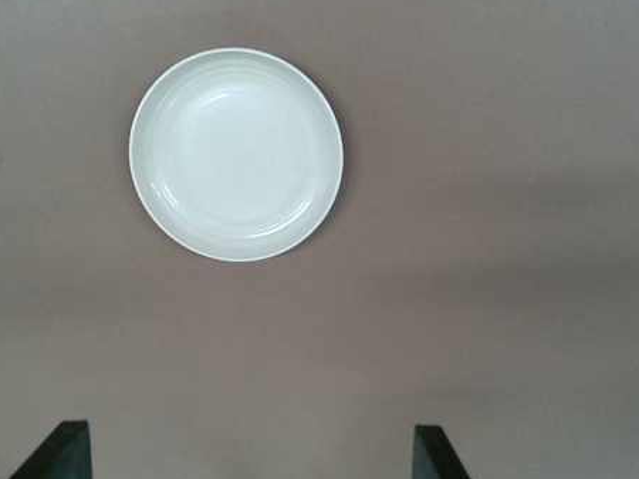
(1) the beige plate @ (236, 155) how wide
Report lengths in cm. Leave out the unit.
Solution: 20.0
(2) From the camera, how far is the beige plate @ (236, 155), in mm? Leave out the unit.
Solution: 527
